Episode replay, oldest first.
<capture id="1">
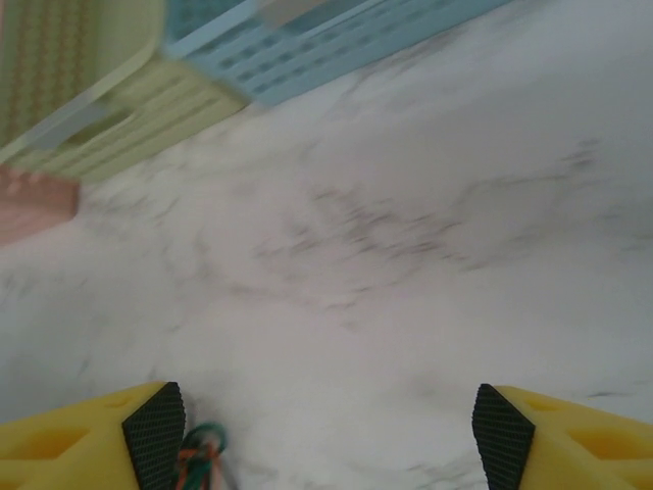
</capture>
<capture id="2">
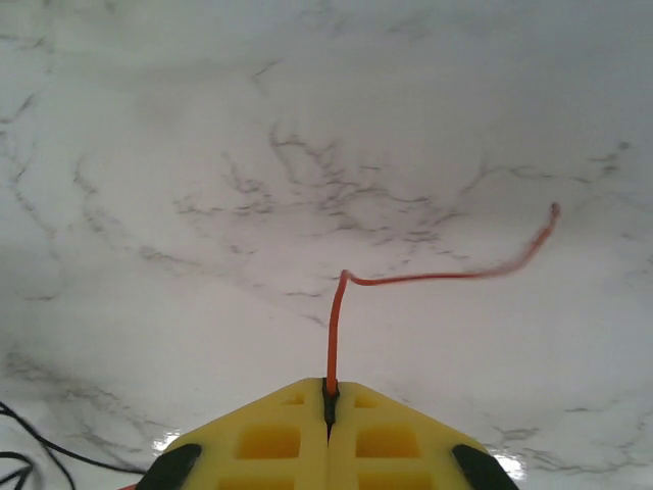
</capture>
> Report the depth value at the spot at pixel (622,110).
Its depth is about 160 mm.
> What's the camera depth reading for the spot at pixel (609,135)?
It's 161 mm away.
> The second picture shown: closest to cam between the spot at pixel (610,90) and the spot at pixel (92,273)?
The spot at pixel (610,90) sits closer.
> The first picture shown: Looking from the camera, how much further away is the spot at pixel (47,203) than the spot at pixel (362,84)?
The gap is 110 mm.
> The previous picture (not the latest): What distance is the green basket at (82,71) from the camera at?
About 395 mm from the camera.
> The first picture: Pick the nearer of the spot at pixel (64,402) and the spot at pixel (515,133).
The spot at pixel (515,133).
